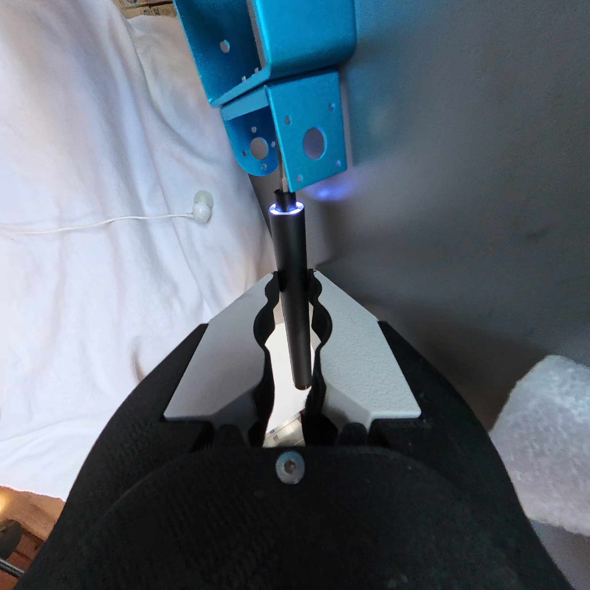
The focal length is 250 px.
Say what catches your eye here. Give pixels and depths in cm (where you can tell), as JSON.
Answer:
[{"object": "smaller blue bracket", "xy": [309, 137]}, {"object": "slim black electric screwdriver", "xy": [290, 255], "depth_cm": 12.1}]

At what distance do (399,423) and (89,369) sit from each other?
0.805 ft

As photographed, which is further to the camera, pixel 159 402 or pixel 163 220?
pixel 163 220

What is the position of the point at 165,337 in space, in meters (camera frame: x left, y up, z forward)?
(0.109, -0.036, 0.208)

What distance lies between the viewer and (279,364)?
245 mm

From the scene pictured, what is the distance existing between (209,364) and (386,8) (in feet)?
0.319

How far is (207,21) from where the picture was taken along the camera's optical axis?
8.5 cm

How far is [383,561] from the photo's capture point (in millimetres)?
39

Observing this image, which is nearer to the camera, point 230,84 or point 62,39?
point 230,84

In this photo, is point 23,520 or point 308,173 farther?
point 23,520

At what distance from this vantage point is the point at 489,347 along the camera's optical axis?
67 mm

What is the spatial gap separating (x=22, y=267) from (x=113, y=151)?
0.356 ft

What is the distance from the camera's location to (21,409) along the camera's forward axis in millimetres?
207

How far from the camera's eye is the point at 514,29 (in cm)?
3.8

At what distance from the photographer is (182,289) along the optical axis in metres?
0.200

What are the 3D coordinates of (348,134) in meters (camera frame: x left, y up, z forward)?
(-0.017, 0.050, 0.078)

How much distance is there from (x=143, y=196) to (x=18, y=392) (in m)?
0.190

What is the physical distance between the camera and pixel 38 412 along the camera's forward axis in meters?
0.211
